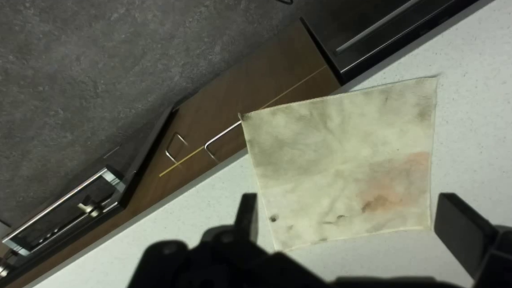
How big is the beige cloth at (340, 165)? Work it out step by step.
Physical size: about 28.8 cm
Edges: (257, 179), (430, 152)
Apparent size = sqrt((430 - 257)^2 + (179 - 152)^2) = 175 px
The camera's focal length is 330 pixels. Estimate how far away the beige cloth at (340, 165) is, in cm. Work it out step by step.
Depth = focal length * physical size / apparent size = 330 * 28.8 / 175 = 54.3 cm
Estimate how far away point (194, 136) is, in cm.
84.8
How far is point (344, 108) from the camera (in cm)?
49.4
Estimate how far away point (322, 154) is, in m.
0.533
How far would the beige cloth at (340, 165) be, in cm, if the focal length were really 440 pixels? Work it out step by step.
Depth = focal length * physical size / apparent size = 440 * 28.8 / 175 = 72.4 cm
